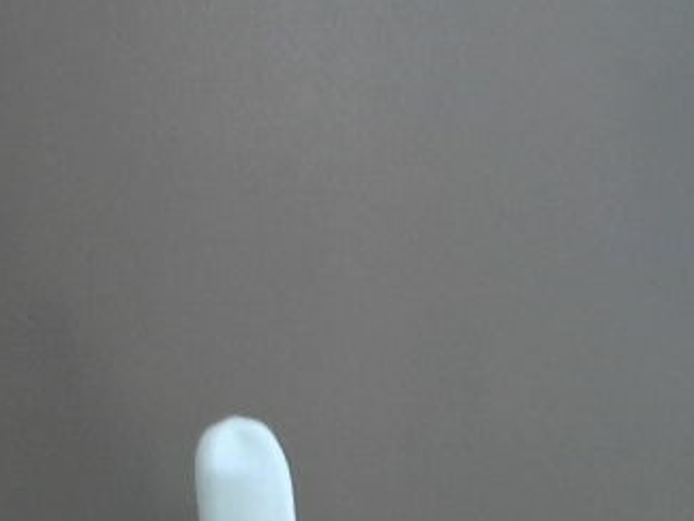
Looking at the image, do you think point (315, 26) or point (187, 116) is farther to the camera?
point (315, 26)

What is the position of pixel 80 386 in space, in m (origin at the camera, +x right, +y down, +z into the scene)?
(-0.065, 0.031, 0.238)

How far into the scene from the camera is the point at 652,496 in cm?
29.0

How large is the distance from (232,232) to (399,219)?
0.161 ft

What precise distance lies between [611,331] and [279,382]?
0.104 meters

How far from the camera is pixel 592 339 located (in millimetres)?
296

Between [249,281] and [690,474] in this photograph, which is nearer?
[249,281]

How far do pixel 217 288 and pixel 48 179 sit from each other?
52 millimetres

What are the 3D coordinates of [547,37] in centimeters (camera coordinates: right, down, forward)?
(6.2, -6.9, 31.8)

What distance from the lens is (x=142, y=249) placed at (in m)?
0.252

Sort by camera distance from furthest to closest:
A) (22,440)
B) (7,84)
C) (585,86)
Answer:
(585,86) → (7,84) → (22,440)

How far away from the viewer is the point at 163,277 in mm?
253

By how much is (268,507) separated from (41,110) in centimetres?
11.6

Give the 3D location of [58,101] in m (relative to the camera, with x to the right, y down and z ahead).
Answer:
(-0.075, -0.041, 0.254)

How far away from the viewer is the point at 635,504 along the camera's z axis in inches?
11.31

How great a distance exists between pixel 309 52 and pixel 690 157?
128 mm

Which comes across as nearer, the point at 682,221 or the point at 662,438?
the point at 662,438

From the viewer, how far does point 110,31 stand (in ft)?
0.867

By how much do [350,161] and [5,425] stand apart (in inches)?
4.62

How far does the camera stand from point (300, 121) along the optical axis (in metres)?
0.279

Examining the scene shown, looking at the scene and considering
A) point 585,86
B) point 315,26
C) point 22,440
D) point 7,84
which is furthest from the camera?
point 585,86

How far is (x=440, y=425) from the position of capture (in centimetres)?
27.1

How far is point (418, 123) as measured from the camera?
0.292m
